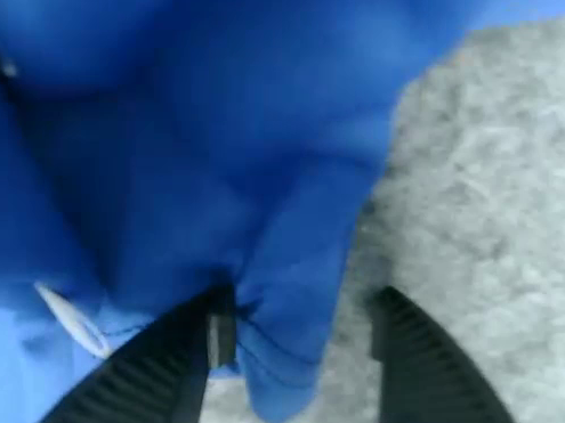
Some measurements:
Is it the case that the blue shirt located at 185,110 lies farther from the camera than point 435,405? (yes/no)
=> yes
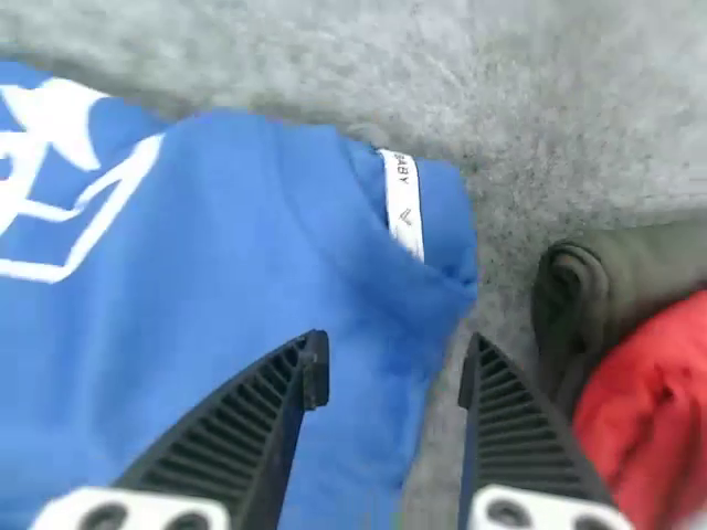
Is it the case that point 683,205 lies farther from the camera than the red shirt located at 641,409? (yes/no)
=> yes
